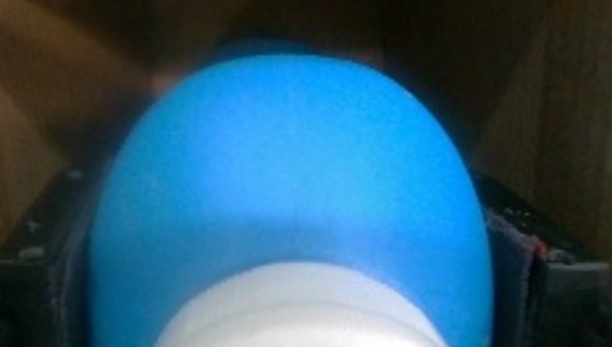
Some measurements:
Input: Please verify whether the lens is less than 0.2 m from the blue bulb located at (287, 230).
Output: yes
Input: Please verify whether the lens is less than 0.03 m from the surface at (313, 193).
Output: no
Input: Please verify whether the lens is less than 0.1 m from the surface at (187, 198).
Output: yes
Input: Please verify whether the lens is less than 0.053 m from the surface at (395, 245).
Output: no
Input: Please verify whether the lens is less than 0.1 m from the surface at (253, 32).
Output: no
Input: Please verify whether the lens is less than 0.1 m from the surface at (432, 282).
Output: yes
